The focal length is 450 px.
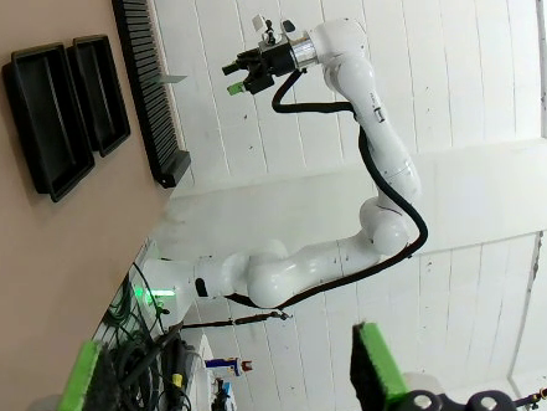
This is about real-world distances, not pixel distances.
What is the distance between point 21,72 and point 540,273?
278.6 cm

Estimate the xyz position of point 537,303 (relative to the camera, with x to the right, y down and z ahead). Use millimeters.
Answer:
(1695, 622, 2475)

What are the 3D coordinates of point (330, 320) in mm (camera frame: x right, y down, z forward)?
(338, 673, 2551)

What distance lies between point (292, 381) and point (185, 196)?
4.671 ft

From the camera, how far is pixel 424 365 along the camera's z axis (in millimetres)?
2711

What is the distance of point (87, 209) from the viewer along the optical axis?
0.636 m

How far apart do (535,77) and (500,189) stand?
615mm

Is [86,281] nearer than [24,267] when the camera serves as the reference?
No

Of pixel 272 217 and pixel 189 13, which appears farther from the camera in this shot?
pixel 272 217

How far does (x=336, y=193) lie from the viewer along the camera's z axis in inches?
86.07

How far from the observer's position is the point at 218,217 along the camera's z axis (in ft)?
7.380

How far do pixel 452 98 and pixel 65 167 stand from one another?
76.21 inches

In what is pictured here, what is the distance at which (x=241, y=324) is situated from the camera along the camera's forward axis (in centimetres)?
245.0

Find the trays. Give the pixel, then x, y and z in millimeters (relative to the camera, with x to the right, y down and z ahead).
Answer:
(48,122), at (-301, -112, 544)

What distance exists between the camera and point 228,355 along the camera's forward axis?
2.686 metres

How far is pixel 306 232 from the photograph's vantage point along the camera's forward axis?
88.93 inches

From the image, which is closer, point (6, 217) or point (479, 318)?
point (6, 217)

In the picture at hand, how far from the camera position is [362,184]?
216.2cm
